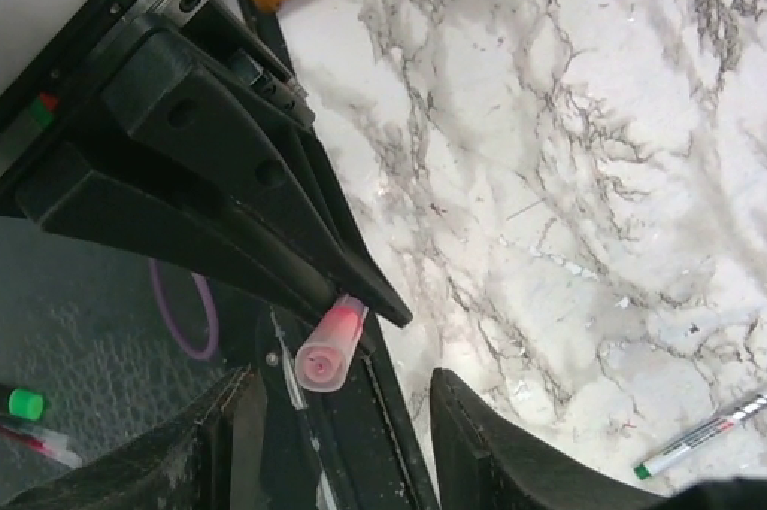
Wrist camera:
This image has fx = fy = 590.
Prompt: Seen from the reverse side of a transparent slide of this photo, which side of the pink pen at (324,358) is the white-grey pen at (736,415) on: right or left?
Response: Left.

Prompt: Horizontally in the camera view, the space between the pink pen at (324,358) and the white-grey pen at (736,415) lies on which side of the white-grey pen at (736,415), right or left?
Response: Left.

